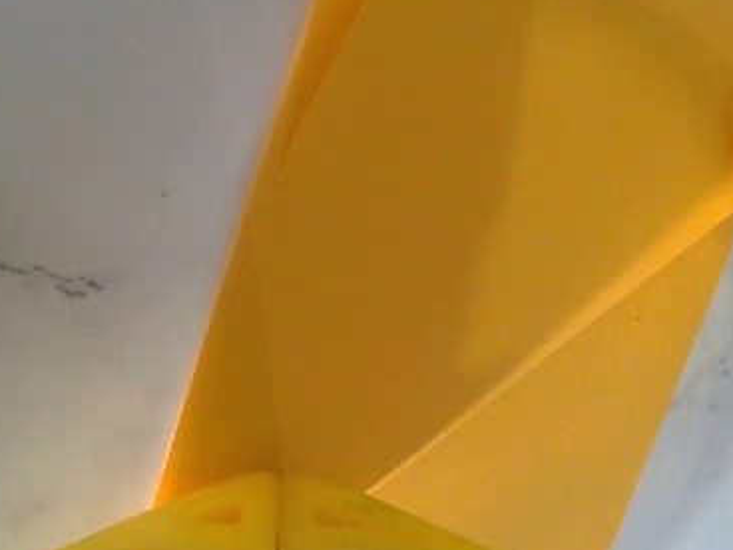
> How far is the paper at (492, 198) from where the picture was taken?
Around 9.7 centimeters
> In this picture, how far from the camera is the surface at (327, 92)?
Around 7.9 centimeters
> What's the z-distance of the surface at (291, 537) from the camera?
Around 7.3 centimeters
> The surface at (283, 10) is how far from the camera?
Around 7.4 centimeters
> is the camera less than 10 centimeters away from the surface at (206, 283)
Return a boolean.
True
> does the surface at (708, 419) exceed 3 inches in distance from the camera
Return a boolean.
True
